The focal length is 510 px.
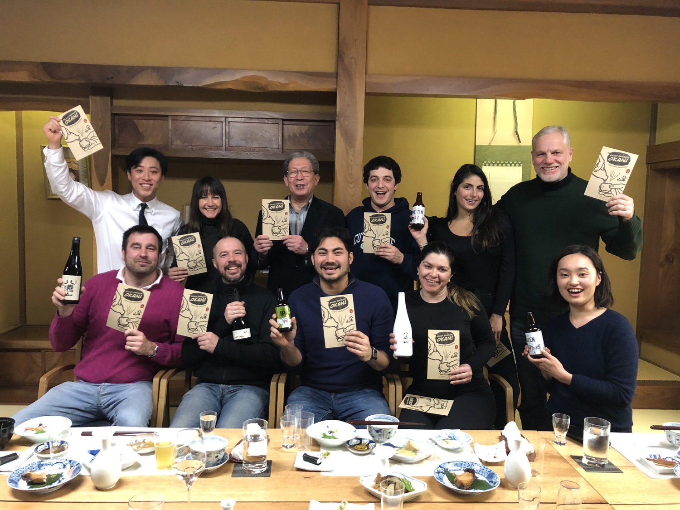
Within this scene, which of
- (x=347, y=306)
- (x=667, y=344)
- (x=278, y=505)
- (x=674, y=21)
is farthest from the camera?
(x=667, y=344)

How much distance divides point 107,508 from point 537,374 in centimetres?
233

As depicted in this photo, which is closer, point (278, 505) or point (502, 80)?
point (278, 505)

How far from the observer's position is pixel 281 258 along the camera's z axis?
3188 millimetres

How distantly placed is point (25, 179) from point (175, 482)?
477cm

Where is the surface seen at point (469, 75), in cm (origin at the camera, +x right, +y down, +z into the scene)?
(93, -128, 366)

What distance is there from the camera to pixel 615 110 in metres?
5.19

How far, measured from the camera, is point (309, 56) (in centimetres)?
366

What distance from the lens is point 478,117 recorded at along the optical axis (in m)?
5.06

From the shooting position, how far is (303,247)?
3078 mm

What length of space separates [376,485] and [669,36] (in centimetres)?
388

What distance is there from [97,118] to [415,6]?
8.64 feet

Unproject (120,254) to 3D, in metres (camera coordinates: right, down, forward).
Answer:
(-1.36, -0.01, 3.18)

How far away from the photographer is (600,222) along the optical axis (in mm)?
2863

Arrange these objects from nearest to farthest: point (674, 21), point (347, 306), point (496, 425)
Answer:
point (347, 306)
point (496, 425)
point (674, 21)

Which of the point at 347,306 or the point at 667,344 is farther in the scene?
the point at 667,344

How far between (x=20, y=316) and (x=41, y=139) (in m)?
1.82

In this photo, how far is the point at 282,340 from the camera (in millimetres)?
2406

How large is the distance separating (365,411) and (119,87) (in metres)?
3.44

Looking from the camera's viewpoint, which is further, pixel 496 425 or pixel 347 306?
pixel 496 425

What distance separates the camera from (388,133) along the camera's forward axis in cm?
504

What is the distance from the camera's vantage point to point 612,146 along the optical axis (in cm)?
513

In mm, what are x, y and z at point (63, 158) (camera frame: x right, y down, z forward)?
(-1611, -561, 2982)
